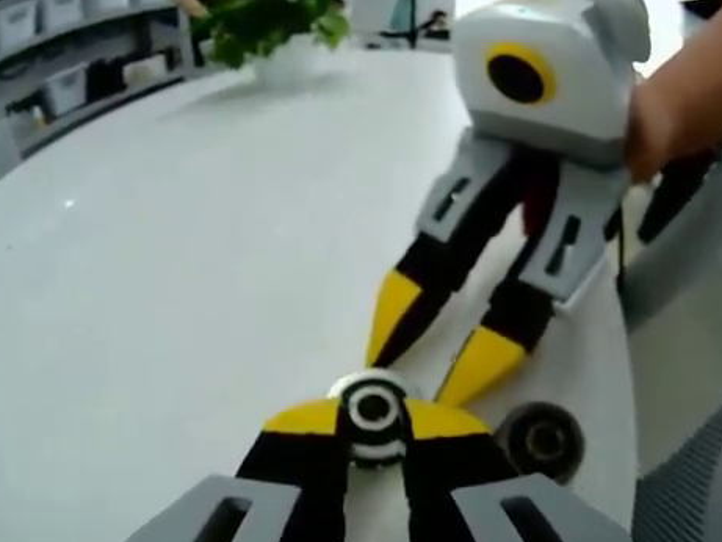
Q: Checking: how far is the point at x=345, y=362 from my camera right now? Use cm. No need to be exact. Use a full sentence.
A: The estimated depth of the point at x=345, y=362 from the camera is 17 centimetres.
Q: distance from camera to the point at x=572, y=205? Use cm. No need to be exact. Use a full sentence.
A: The camera is separated from the point at x=572, y=205 by 11 centimetres.
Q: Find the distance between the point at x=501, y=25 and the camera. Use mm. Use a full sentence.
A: From the lens, the point at x=501, y=25 is about 82 millimetres away.
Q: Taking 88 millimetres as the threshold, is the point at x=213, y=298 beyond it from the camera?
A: Yes
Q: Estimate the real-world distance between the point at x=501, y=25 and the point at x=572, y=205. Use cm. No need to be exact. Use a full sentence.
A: The segment joining the point at x=501, y=25 and the point at x=572, y=205 has a length of 7 centimetres.
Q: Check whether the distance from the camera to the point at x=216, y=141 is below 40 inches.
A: Yes
